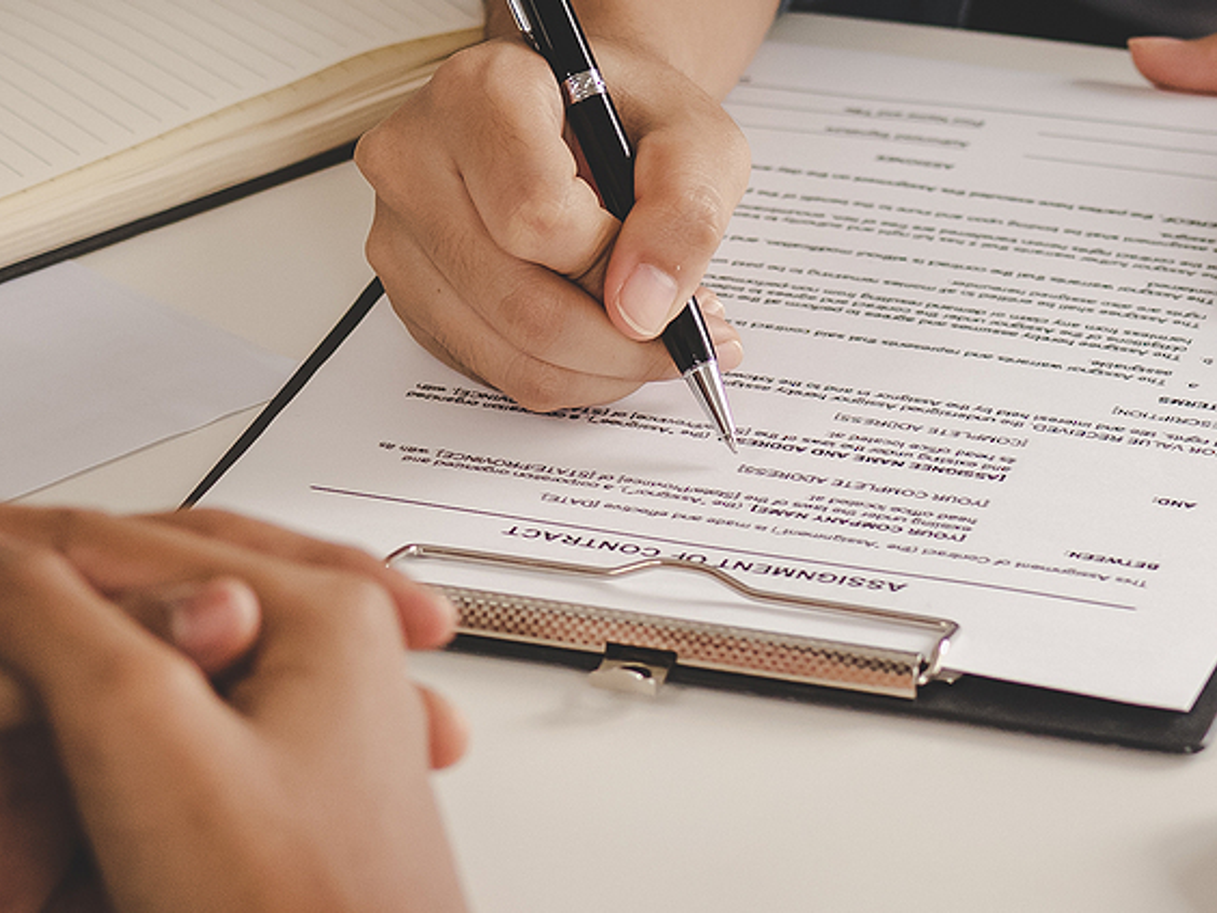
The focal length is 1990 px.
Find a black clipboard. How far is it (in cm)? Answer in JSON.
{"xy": [937, 693], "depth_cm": 38.3}
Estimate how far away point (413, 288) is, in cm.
48.1
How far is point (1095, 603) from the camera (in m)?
0.394
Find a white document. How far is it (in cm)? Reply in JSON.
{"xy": [924, 380], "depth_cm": 46.5}
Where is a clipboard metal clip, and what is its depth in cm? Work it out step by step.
Pixel: (689, 639)
Edges: (387, 562), (952, 674)
Size in the image = sqrt((952 - 387)^2 + (674 - 562)^2) = 576 px
Actual size ≈ 11.3 cm
Distance = focal length * actual size / size in the image = 1990 * 11.3 / 576 = 39.0 cm
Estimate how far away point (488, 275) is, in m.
0.461
